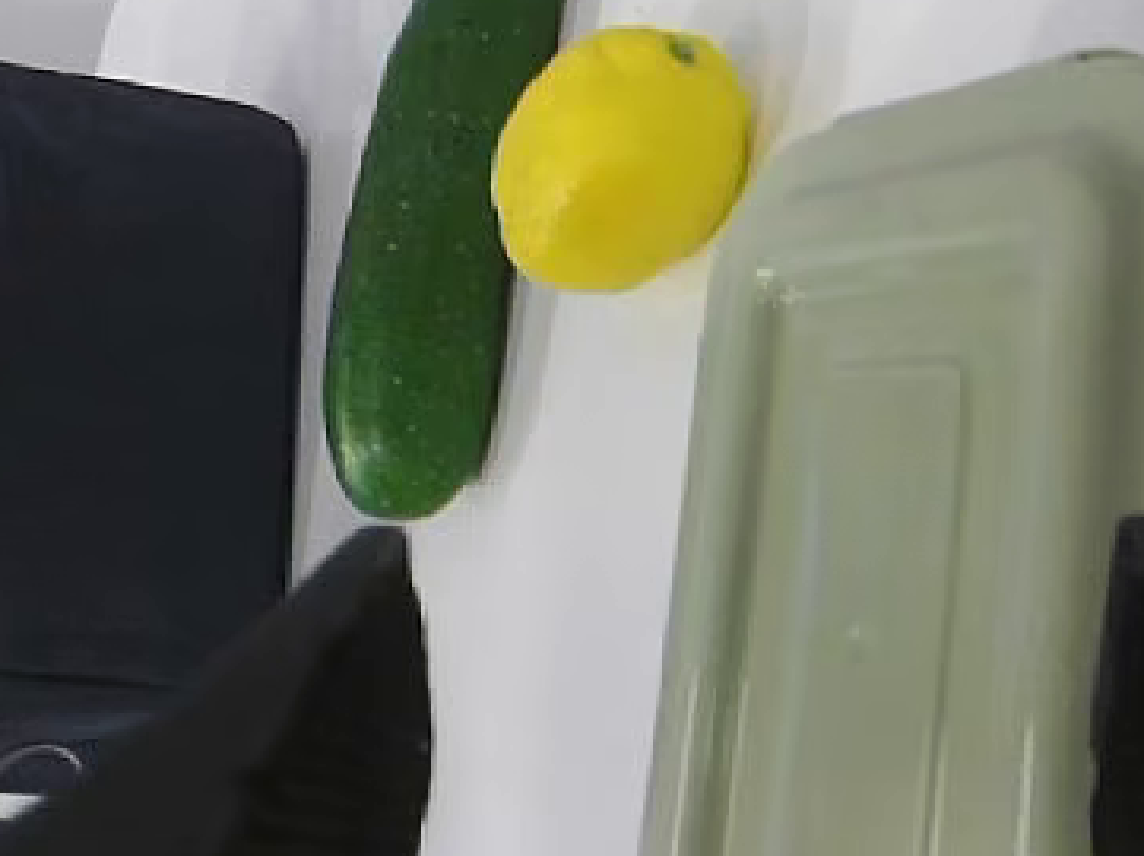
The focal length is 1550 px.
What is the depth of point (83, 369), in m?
0.480
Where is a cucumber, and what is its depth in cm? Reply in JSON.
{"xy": [423, 280], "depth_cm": 39.4}
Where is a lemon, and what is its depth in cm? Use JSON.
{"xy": [625, 137], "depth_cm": 30.9}
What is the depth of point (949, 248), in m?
0.182
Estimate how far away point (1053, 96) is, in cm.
17.9
